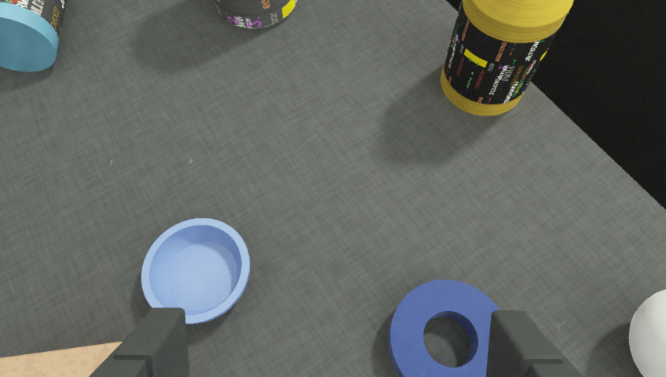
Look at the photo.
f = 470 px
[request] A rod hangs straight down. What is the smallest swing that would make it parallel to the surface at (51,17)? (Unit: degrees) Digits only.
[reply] 8
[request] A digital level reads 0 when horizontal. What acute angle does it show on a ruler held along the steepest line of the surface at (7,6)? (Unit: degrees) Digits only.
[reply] 24
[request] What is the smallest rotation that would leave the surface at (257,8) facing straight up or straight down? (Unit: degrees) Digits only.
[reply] 90
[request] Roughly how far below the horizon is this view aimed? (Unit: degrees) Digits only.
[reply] 64
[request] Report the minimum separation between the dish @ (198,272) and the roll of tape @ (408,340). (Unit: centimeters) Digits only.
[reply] 9.2
